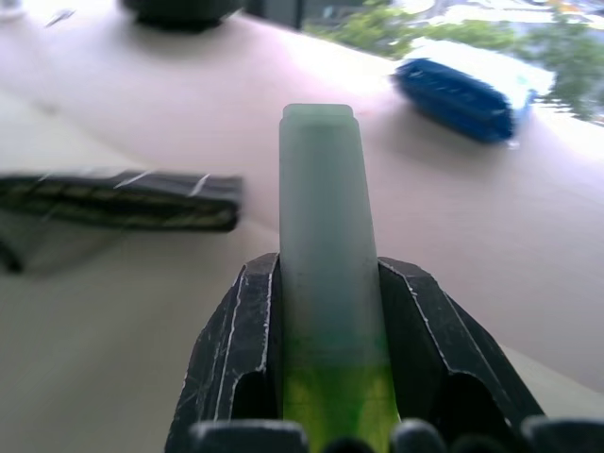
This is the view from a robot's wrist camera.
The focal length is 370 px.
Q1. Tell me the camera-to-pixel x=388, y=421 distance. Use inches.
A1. Approximately 2.9 inches

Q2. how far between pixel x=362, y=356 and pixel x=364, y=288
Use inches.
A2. Approximately 0.6 inches

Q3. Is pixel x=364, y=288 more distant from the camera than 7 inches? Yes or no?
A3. No

